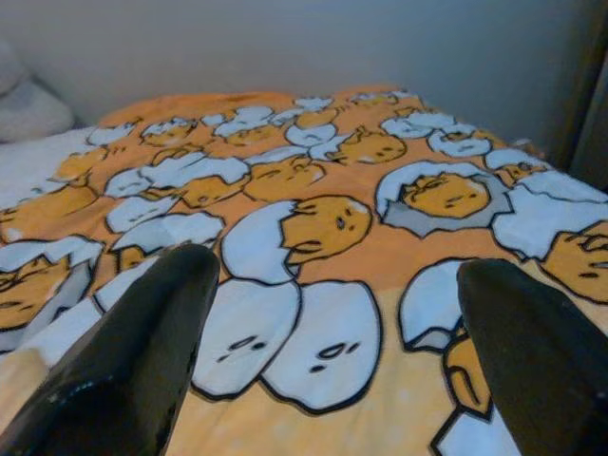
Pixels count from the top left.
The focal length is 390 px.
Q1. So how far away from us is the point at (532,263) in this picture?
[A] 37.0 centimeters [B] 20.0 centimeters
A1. [A] 37.0 centimeters

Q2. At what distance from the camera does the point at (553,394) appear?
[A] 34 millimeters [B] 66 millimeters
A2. [B] 66 millimeters

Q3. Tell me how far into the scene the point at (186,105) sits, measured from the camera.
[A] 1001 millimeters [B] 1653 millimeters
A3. [A] 1001 millimeters

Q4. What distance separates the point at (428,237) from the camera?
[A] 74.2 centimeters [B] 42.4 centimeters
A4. [B] 42.4 centimeters

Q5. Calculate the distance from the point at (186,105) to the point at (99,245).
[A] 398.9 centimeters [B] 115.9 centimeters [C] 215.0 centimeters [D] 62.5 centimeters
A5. [D] 62.5 centimeters

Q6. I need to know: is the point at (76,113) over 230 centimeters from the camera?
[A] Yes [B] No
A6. [B] No

